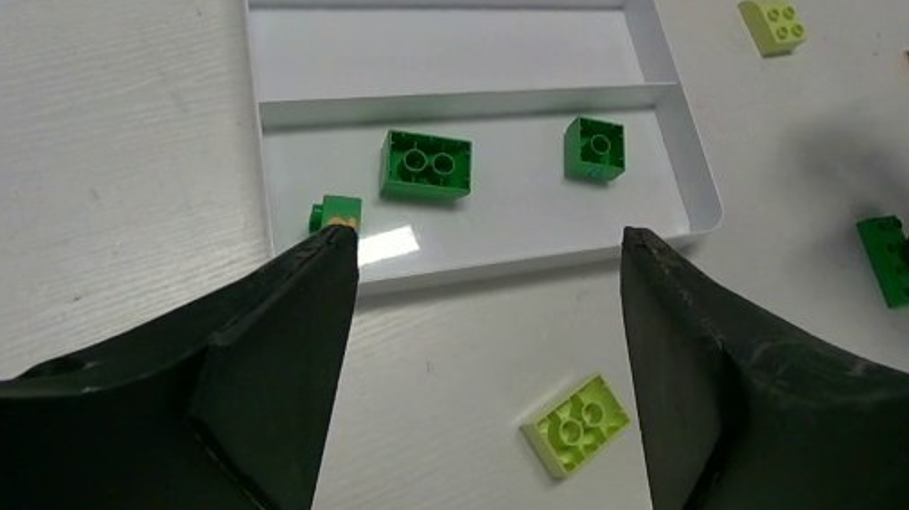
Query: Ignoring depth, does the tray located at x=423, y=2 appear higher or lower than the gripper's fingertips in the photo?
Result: higher
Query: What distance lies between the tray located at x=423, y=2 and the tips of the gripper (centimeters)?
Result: 33.1 cm
